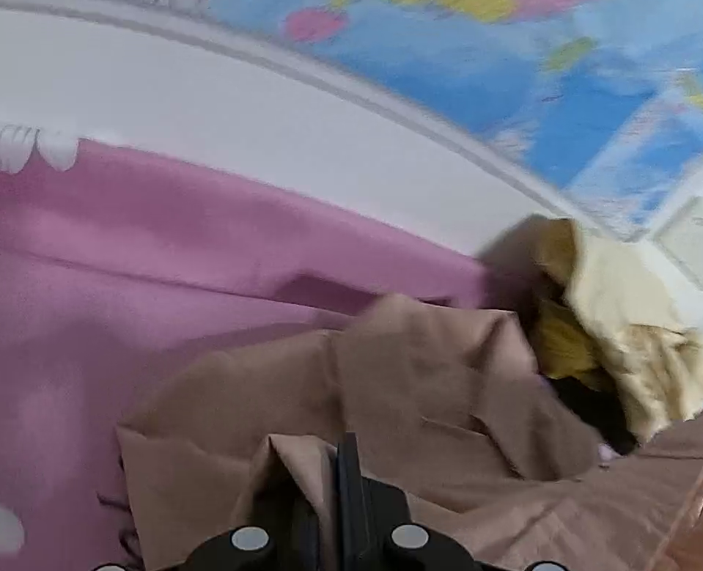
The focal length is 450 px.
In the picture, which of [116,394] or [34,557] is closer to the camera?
[34,557]

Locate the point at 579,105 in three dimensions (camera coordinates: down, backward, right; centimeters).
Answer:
(-17.1, -35.9, 21.1)

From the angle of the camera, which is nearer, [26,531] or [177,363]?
[26,531]

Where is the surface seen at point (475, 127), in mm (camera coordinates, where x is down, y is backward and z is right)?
(-140, -374, 110)

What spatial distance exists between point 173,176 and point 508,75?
0.940 feet

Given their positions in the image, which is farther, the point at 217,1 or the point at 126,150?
the point at 126,150

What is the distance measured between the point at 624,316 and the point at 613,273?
0.051 meters

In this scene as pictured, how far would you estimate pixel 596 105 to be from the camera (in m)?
0.359

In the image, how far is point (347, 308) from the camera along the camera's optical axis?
46.5cm

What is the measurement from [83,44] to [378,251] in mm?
321

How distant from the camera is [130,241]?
34.6 centimetres

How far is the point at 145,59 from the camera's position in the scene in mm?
276

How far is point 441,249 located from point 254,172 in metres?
0.210

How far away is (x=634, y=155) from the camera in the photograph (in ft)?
1.335

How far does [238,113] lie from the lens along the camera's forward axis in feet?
1.084

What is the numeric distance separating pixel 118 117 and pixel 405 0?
0.231m

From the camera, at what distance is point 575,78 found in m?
0.337

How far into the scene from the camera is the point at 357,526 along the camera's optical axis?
0.080 m

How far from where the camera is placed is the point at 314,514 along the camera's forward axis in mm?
85

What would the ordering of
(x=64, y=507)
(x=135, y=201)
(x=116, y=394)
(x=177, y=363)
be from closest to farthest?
1. (x=64, y=507)
2. (x=116, y=394)
3. (x=177, y=363)
4. (x=135, y=201)

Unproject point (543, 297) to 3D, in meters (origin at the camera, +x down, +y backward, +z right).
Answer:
(0.009, -0.477, 0.215)

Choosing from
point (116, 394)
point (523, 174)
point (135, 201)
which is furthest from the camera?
point (523, 174)

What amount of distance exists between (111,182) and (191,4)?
0.508 feet
